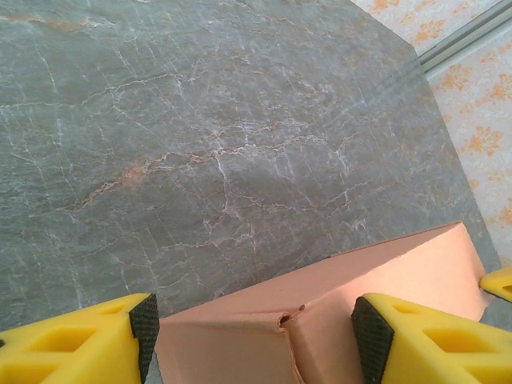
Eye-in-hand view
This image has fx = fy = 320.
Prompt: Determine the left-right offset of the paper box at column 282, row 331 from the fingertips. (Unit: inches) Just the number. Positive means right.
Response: 0.3

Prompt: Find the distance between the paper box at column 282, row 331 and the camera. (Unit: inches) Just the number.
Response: 3.2

